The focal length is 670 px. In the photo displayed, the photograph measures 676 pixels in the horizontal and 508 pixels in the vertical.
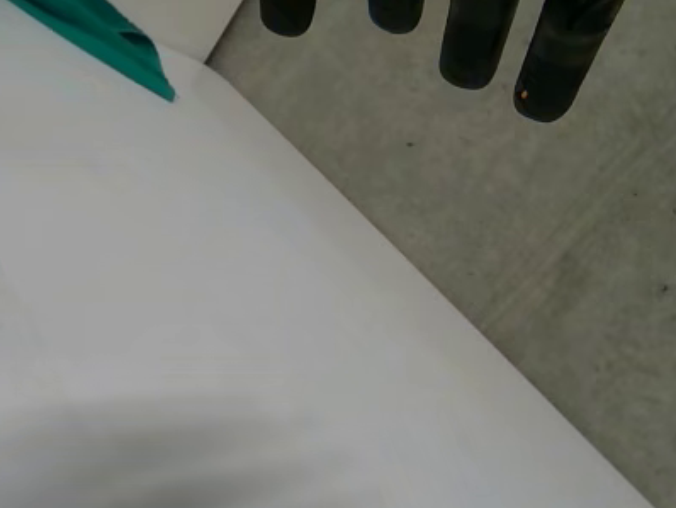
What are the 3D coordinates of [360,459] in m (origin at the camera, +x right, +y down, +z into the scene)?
(0.012, 0.111, 0.364)

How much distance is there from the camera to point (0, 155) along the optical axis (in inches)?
14.69

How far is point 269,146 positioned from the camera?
80.9cm

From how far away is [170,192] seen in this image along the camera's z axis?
49.0cm

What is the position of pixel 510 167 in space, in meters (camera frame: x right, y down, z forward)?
(0.182, -0.093, 0.743)

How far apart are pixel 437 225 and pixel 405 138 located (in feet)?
0.377

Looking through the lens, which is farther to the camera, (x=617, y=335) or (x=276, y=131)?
(x=276, y=131)

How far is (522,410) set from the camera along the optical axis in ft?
2.009

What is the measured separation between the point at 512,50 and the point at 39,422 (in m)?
0.660

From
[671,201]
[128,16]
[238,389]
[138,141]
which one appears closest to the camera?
[238,389]

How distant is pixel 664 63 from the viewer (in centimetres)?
67.3

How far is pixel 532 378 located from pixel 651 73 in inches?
12.51

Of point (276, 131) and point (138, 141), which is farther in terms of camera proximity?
point (276, 131)

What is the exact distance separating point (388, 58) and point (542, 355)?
398mm

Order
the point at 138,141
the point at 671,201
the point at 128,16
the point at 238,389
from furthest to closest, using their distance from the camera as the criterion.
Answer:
the point at 128,16 → the point at 671,201 → the point at 138,141 → the point at 238,389

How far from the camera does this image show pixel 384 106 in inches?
32.90

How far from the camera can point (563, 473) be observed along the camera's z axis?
0.549 m

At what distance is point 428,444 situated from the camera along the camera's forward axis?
0.432 meters

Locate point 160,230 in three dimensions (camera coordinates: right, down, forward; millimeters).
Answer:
(-116, -16, 429)

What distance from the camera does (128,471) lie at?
0.246m

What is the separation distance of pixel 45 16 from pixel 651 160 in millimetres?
596

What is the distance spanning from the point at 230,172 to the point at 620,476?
460mm

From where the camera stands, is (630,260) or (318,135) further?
(318,135)
